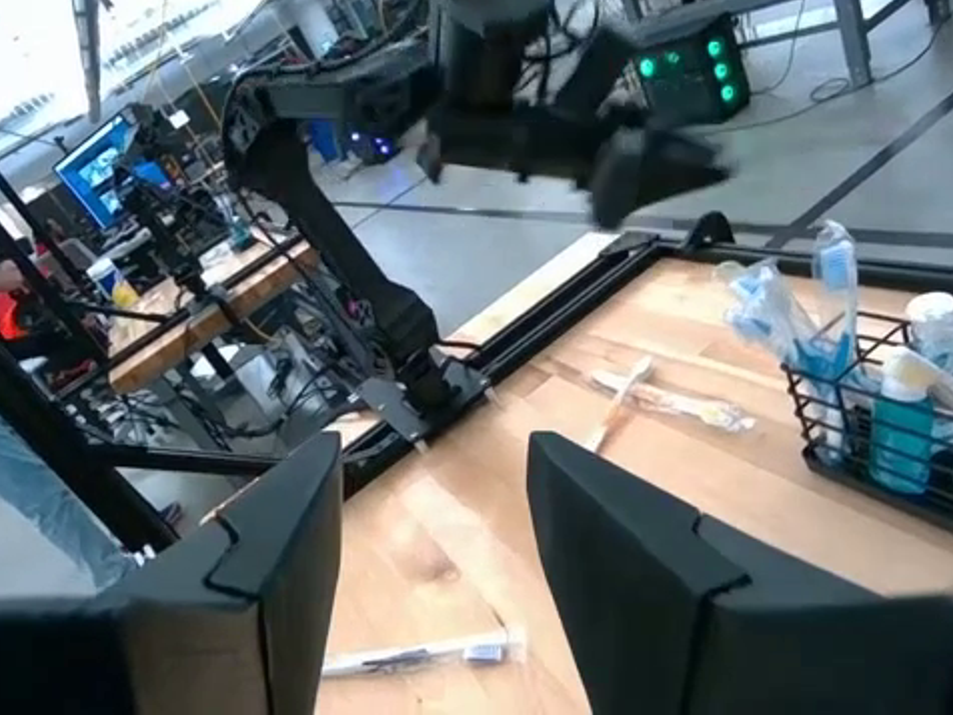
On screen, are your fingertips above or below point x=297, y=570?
Above.
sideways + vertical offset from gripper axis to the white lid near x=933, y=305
Right: 12.2 inches, down: 2.0 inches.
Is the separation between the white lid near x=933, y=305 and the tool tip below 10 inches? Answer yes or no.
No.
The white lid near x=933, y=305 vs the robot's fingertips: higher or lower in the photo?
Higher.
